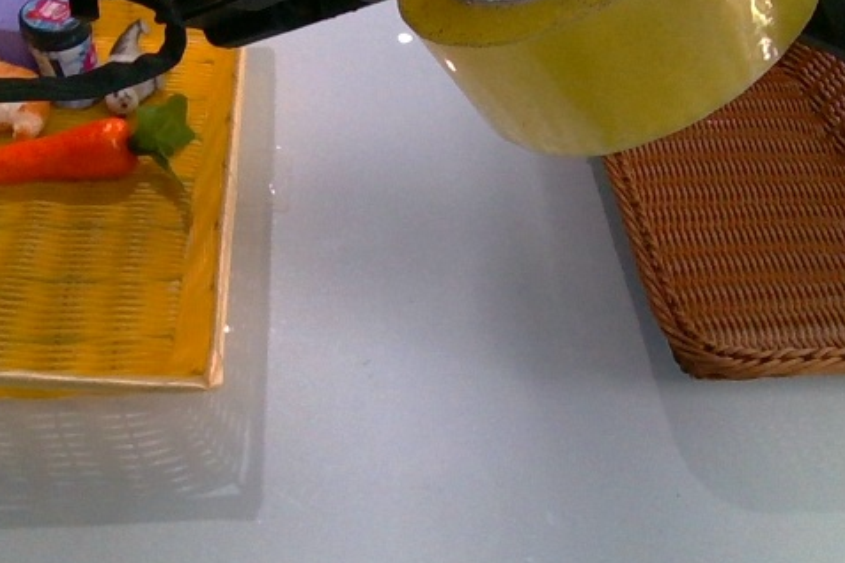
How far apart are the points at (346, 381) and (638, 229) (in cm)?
20.2
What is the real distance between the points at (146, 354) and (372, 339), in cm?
14.4
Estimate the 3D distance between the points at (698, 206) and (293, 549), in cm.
36.3
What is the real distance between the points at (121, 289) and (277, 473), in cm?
16.6
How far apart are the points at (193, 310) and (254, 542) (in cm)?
13.4
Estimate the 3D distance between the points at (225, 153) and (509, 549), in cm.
29.9
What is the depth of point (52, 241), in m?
0.512
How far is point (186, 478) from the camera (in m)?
0.389
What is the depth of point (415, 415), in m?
0.436
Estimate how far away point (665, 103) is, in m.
0.183
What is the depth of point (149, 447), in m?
0.405
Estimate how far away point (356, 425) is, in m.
0.434
